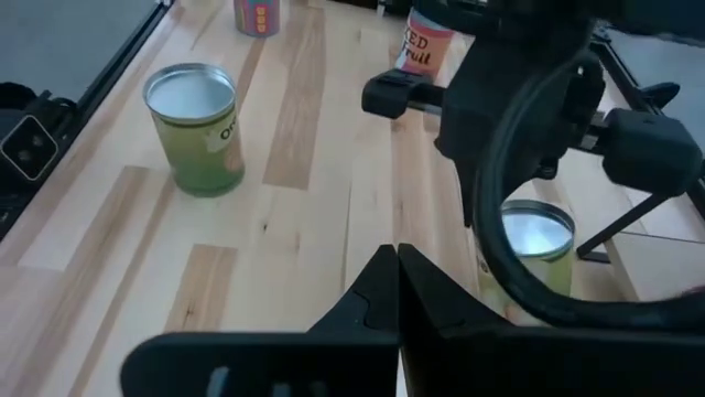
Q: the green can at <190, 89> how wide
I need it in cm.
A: 6.3cm
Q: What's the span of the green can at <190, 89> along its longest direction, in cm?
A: 11.3cm
